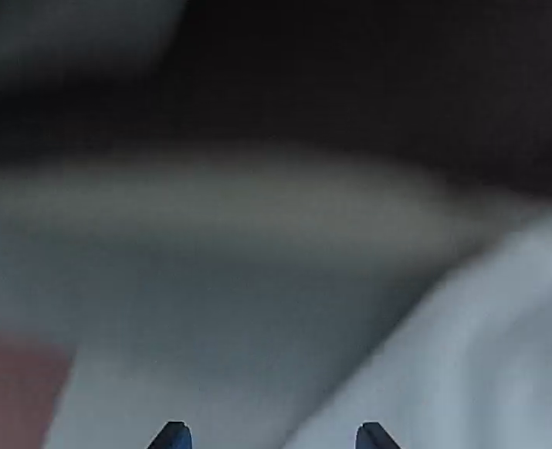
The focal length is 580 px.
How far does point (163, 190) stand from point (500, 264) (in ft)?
0.47

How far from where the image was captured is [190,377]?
214mm

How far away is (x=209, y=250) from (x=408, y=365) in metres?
0.09

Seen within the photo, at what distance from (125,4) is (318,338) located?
14.3 centimetres

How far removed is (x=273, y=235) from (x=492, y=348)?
0.10 meters

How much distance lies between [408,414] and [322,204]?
9.0cm

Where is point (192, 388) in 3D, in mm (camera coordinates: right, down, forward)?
(-32, 61, 212)

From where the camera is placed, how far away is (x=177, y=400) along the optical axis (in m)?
0.21

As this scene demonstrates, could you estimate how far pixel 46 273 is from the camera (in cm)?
24.0

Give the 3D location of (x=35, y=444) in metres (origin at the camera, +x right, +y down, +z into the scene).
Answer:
(-0.094, 0.083, 0.200)

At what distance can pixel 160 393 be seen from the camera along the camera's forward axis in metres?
0.21

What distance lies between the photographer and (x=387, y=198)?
232mm

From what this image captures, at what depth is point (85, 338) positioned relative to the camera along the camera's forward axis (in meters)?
0.22

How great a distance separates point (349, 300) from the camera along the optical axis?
0.23 meters

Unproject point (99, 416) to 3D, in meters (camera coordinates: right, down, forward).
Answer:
(-0.068, 0.072, 0.206)

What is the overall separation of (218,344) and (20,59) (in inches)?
5.35

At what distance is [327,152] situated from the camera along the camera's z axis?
0.23 metres

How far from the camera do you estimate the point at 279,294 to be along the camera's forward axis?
231 mm

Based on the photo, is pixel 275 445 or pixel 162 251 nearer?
pixel 275 445

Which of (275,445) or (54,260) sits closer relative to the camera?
(275,445)
